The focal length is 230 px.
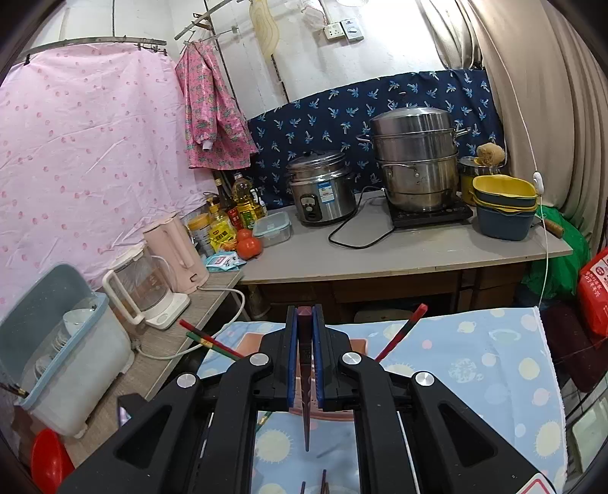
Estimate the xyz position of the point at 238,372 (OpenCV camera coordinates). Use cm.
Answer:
(-2.1, 3.7, 6.6)

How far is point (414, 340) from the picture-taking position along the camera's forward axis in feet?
1.292

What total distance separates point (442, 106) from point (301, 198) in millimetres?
742

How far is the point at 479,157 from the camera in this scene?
633 millimetres

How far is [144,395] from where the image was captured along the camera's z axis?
1.149ft

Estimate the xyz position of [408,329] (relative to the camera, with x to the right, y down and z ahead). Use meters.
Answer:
(0.099, 0.071, 0.204)

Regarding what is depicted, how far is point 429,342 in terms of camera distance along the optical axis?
1.237 ft

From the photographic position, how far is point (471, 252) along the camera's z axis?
514mm

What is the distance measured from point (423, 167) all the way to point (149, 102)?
1156mm

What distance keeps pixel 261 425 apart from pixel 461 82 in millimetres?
1285

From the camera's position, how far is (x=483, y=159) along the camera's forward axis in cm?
61.4

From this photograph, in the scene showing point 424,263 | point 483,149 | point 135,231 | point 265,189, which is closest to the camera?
point 424,263

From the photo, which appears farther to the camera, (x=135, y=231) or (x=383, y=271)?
(x=135, y=231)

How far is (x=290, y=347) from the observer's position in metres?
0.086

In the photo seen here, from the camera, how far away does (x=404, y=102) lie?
778 mm

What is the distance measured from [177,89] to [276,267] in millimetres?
1054

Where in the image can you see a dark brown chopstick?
[306,410]

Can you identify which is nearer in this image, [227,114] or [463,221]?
[463,221]
